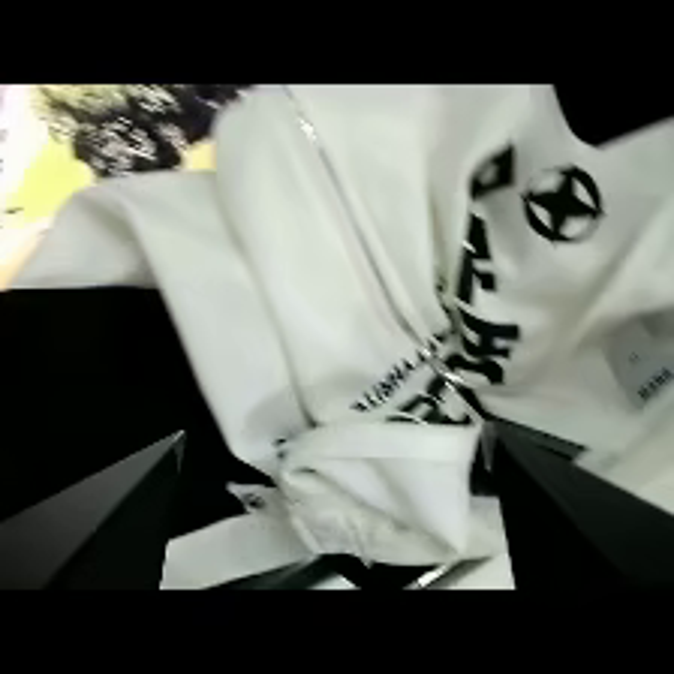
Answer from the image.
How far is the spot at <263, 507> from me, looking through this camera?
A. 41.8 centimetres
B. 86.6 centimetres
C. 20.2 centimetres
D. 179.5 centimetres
A
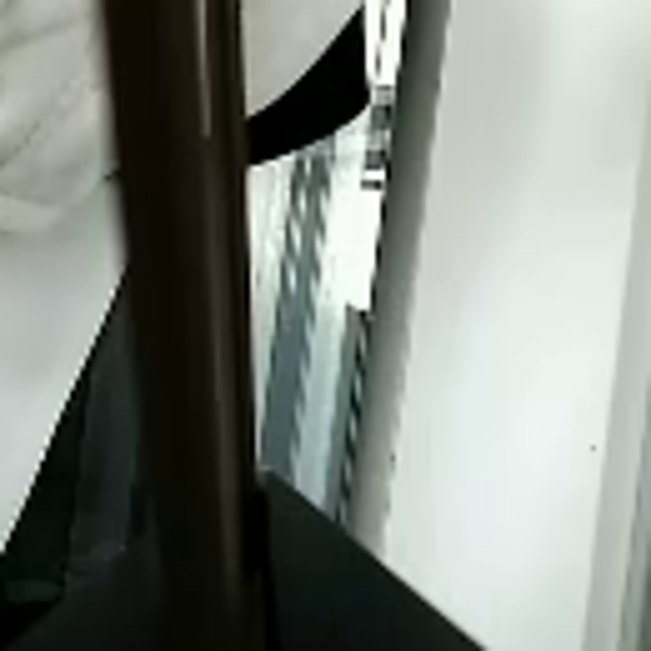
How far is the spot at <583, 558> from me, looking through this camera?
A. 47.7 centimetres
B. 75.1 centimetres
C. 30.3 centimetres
C
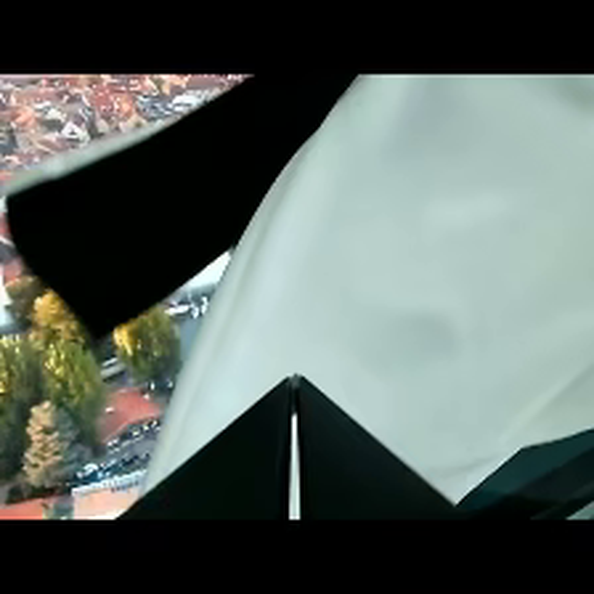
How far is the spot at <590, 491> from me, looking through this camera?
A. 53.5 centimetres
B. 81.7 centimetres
B
